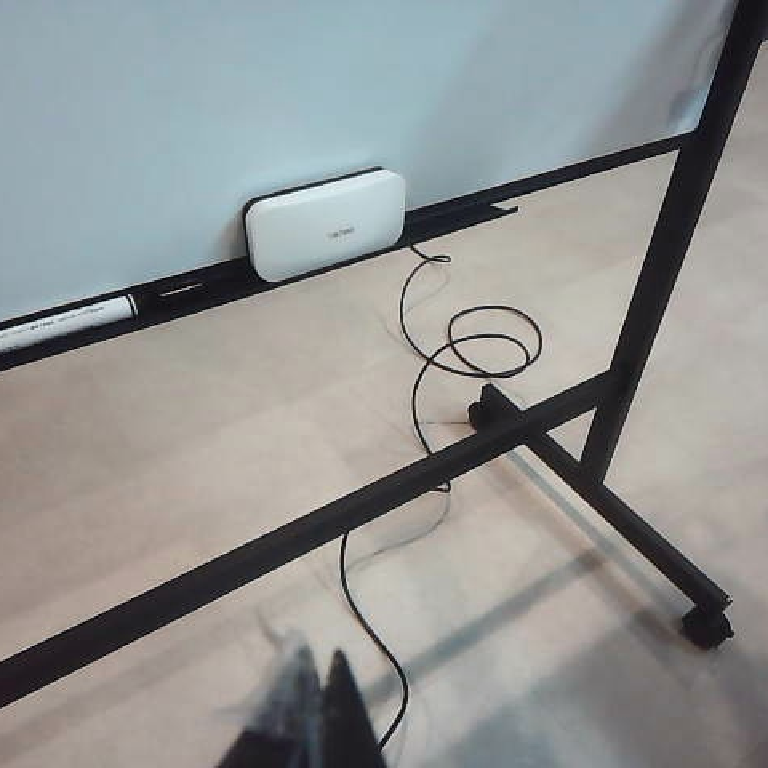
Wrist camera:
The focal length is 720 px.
What is the forward (approach-axis) distance from the jaw tips to the whiteboard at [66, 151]?
[A] 83 mm [B] 179 mm [C] 383 mm
C
What lateral correction lines the TCP up with the whiteboard?
[A] right by 187 mm [B] left by 187 mm
B
